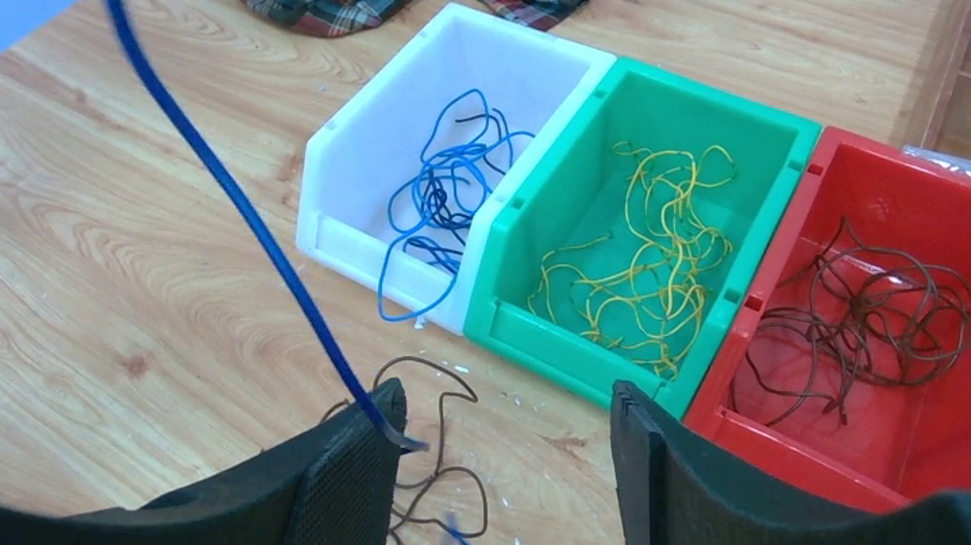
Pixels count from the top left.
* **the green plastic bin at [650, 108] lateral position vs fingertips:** Right: 0.075 m.
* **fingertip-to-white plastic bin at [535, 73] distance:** 0.280 m.
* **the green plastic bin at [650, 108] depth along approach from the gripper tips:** 0.235 m.
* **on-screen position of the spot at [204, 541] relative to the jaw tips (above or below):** Below.
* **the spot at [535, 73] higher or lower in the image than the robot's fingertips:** Higher.
